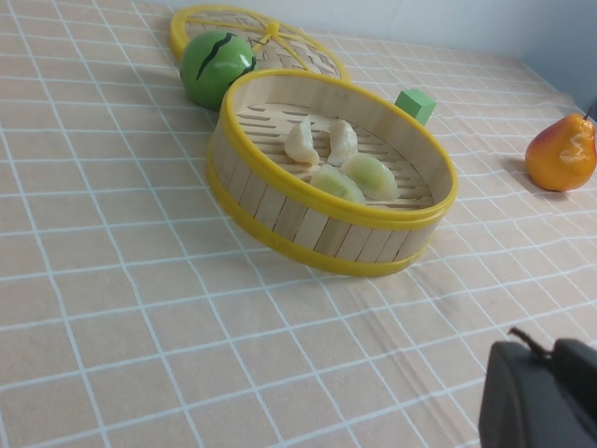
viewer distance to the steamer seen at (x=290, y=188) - 49 centimeters
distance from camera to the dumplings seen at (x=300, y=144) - 57 centimeters
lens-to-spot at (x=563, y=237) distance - 76 centimeters
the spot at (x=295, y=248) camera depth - 52 centimeters
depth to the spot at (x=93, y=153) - 55 centimeters
